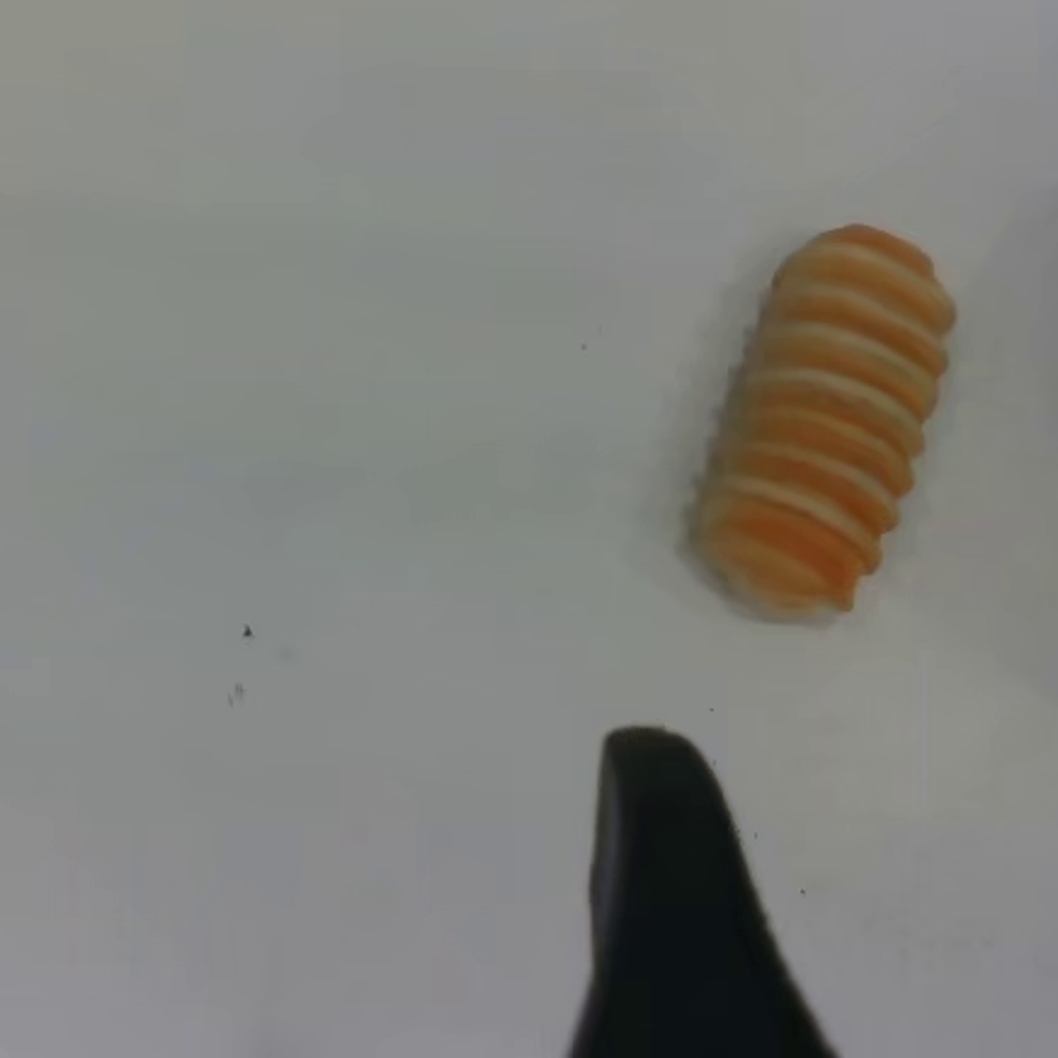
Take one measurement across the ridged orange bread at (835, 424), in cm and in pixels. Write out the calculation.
True size ~ 6.0 cm
Edges: (737, 388), (915, 453)
Size in pixels = sqrt((915 - 737)**2 + (453 - 388)**2) = 189 px
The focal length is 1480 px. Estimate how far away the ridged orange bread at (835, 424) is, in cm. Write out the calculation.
Distance = focal length * true size / size in pixels = 1480 * 6.0 / 189 = 47.0 cm
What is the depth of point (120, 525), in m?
0.517
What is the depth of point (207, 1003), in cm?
44.6
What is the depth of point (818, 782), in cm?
47.3
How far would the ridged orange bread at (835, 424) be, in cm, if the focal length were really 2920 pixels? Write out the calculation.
Distance = focal length * true size / size in pixels = 2920 * 6.0 / 189 = 92.7 cm
